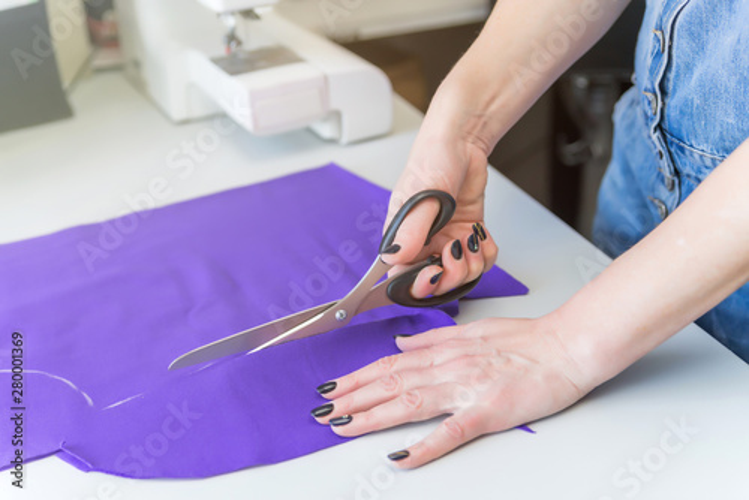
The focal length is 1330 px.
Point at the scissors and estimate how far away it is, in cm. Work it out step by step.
Pixel: (349, 301)
Opposite edges: (170, 367), (454, 211)
Apparent size = √((454 − 170)² + (367 − 211)²) = 324 px
Real size ≈ 21.0 cm
Distance = focal length × real size / apparent size = 1330 × 21.0 / 324 = 86.2 cm
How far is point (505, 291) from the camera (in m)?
0.91
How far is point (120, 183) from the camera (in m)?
1.06
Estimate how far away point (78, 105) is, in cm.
119.9
